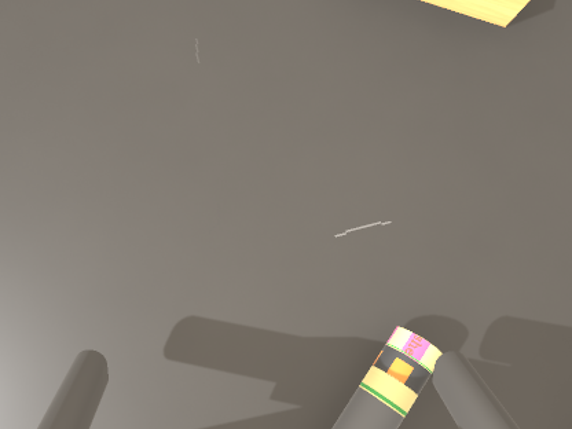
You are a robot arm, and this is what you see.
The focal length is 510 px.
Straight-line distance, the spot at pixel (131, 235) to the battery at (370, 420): 110 millimetres.
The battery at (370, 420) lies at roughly 172 millimetres from the camera.
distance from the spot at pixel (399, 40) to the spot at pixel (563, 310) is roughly 126 millimetres
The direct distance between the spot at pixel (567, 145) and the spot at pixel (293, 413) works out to 154 millimetres.
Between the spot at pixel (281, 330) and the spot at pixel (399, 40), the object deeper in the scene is the spot at pixel (399, 40).
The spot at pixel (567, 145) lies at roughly 220 millimetres from the camera.
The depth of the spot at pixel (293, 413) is 187 millimetres.
